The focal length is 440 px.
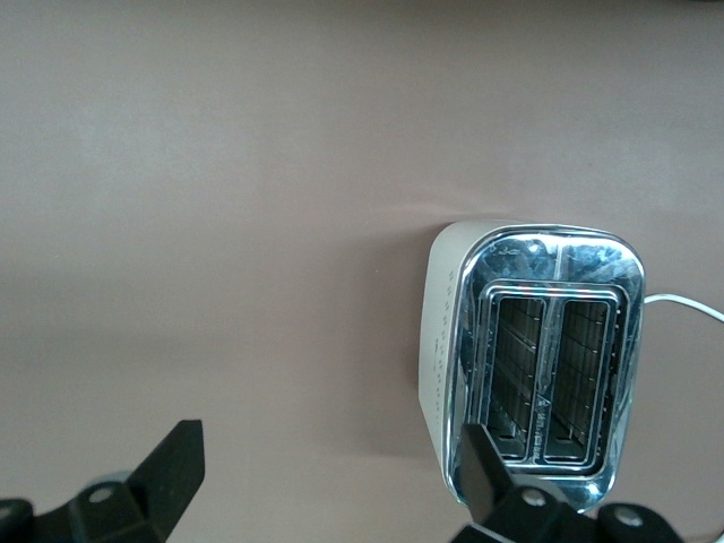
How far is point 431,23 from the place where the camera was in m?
0.480

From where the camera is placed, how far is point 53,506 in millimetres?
556

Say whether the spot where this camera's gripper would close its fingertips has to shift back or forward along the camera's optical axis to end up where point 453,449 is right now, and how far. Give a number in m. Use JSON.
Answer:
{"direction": "forward", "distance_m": 0.204}

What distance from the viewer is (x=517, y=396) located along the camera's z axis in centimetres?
38.0

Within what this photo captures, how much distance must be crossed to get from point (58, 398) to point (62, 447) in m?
0.065

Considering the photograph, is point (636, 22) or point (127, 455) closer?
point (636, 22)

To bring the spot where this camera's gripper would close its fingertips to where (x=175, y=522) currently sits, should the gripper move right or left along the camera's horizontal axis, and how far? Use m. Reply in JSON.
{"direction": "left", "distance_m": 0.044}

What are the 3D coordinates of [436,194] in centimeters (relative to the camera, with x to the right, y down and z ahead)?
(8.2, -9.2, 50.8)

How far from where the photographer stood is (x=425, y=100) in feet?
1.614

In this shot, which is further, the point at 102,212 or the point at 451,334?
the point at 102,212

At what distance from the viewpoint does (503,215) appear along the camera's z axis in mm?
513

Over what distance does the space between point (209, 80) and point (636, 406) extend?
0.648 metres

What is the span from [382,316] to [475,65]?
30.5cm

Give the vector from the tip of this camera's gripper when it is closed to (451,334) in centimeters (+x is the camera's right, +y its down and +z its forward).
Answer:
(8.1, -1.0, 19.1)

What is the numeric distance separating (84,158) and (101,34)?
136mm

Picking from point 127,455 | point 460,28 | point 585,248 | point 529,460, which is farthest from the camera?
point 127,455

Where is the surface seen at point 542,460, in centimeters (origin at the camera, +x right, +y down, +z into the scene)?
(14.9, 15.8, 36.5)

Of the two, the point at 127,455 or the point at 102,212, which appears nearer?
the point at 102,212

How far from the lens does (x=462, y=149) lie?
19.72 inches

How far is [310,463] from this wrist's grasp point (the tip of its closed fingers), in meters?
0.435

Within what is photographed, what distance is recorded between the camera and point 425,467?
558mm

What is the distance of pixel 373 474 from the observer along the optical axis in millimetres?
558

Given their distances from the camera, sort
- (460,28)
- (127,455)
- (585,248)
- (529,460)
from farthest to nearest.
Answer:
1. (127,455)
2. (460,28)
3. (529,460)
4. (585,248)

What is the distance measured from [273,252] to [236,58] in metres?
0.219

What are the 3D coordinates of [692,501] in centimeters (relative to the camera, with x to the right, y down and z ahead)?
(43.2, 30.1, 57.2)

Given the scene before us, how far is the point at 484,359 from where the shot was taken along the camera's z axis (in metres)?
0.351

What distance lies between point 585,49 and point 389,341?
40.2 centimetres
